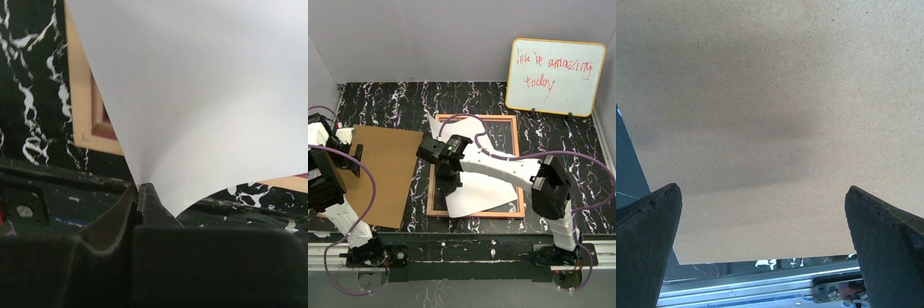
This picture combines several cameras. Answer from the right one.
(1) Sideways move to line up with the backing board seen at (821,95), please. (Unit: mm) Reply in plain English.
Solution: Estimate: 33 mm to the right.
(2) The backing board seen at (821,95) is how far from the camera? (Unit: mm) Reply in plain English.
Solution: Depth: 156 mm.
